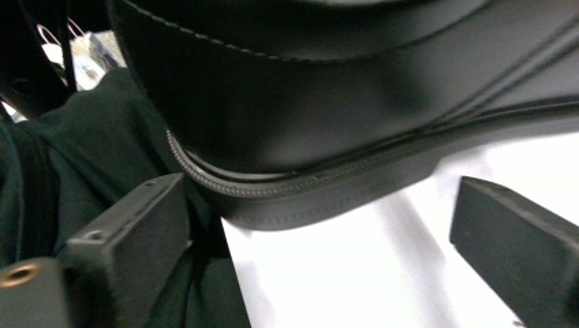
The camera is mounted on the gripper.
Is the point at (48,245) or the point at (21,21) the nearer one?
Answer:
The point at (48,245).
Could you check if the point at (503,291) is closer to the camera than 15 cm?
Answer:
Yes.
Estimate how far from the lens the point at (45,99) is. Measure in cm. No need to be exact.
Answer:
About 37 cm.
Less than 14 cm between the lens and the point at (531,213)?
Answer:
Yes.
